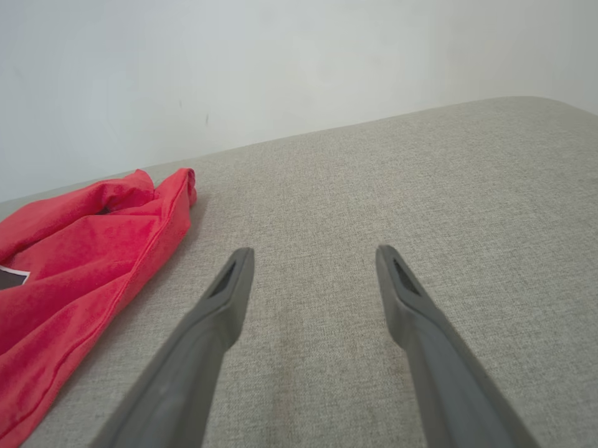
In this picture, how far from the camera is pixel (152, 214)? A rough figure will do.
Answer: The depth is 235 mm.
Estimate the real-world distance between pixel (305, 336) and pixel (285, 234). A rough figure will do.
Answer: 79 mm or so.
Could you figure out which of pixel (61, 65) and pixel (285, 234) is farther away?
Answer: I'd go with pixel (61, 65).
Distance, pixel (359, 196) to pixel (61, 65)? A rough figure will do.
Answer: They're about 553 mm apart.
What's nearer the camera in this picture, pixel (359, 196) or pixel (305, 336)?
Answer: The nearer one is pixel (305, 336).
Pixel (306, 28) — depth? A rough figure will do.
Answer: The depth is 477 mm.
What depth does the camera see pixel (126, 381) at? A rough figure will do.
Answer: About 160 mm.
